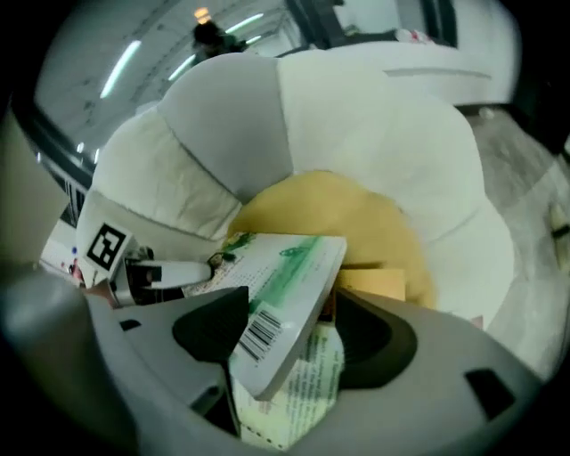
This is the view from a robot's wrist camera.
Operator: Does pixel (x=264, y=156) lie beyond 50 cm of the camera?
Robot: no
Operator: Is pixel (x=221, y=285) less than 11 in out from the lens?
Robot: yes
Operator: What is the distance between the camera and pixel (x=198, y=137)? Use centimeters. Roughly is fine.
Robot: It's roughly 18 cm from the lens.
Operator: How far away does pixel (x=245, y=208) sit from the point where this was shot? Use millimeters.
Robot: Somewhere near 272 mm.
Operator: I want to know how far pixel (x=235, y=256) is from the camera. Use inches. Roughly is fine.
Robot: The camera is 7 in from pixel (x=235, y=256).
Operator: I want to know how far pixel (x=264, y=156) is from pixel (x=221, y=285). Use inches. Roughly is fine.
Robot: I get 9 in.
